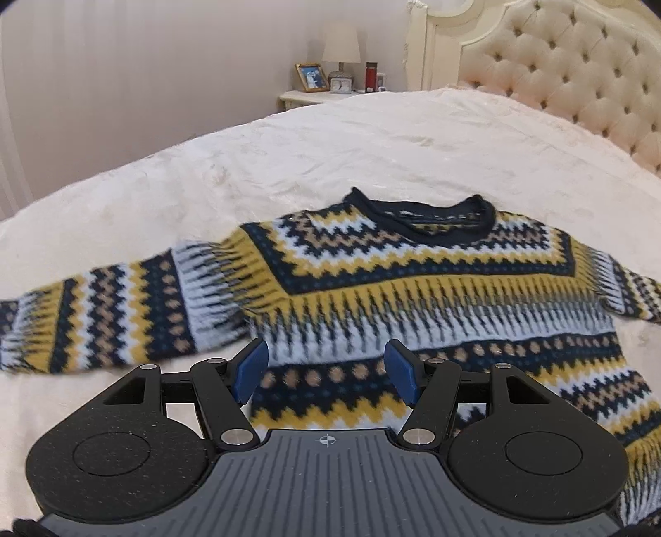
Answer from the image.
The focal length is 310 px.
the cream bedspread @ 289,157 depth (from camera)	46.6 cm
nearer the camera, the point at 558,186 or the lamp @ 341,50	the point at 558,186
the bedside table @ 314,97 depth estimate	123.8 cm
